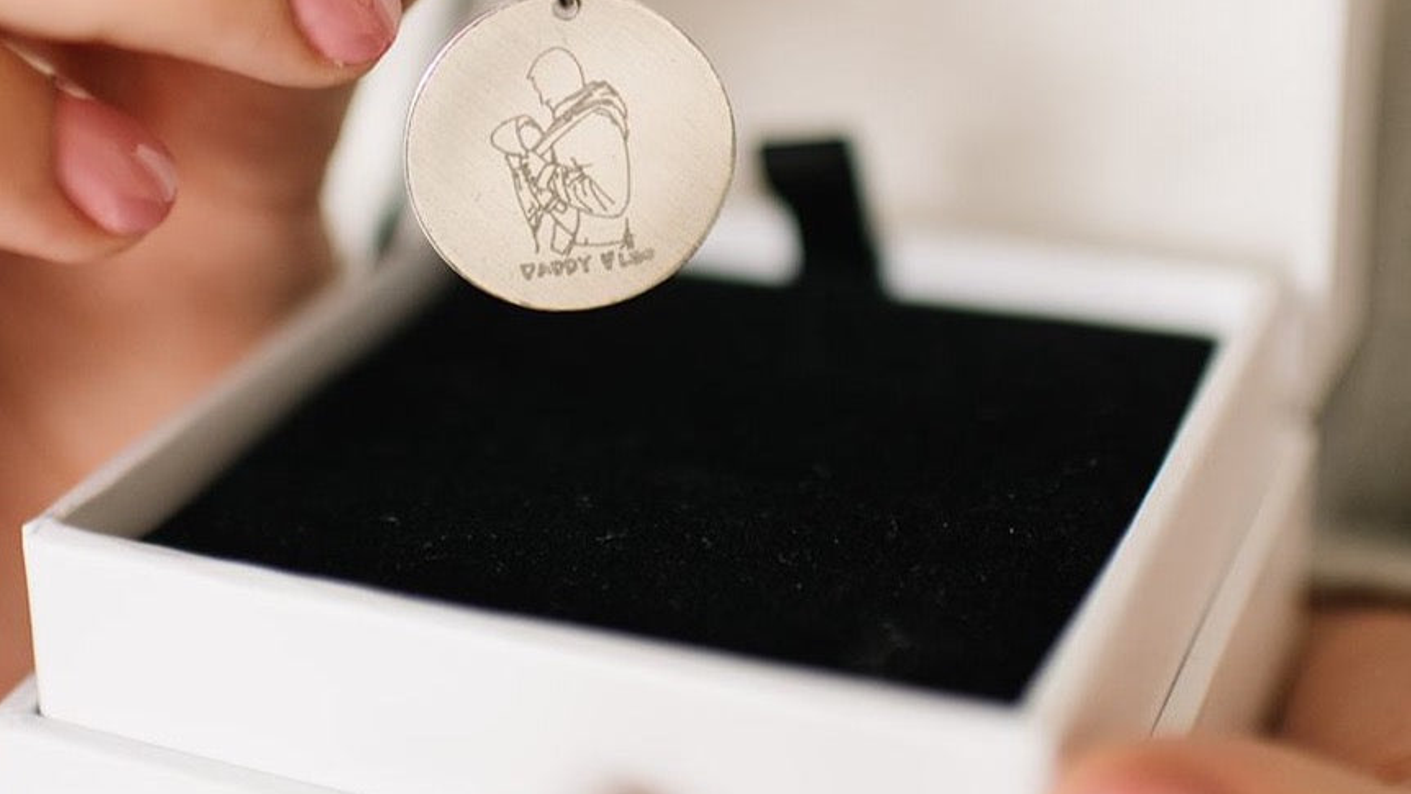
At what distance from the camera does the black velvet insert appear? -> Around 8.8 inches
At what distance from the camera does the silver keychain at (575, 72) appear? -> Around 8.7 inches
At what distance from the camera does point (1050, 272) appear? -> Around 10.4 inches
At what distance from the camera does point (924, 598) appear? -> Around 7.9 inches
At what distance from the camera does point (1328, 560) appear? -> Around 10.7 inches
